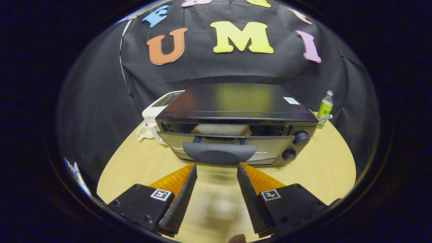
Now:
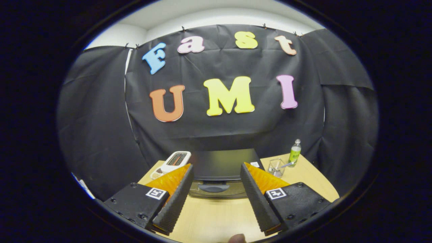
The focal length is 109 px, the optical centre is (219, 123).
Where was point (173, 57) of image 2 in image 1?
[176, 10]
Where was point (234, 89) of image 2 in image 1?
[248, 30]
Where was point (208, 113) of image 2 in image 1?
[215, 50]
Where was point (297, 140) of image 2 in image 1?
[329, 92]
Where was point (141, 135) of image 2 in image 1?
[135, 87]
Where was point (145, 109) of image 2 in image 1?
[141, 57]
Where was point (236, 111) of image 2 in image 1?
[250, 50]
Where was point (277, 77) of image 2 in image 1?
[297, 31]
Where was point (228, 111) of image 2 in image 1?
[240, 49]
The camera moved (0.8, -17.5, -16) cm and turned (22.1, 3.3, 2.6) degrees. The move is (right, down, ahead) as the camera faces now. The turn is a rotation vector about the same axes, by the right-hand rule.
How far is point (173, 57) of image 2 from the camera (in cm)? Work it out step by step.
Match in image 1: (176, 10)
Lens distortion: too large to triangulate
Depth by eye ≈ 70.9 cm
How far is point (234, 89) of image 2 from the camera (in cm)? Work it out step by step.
Match in image 1: (248, 30)
Lens distortion: too large to triangulate
Depth by eye ≈ 74.8 cm
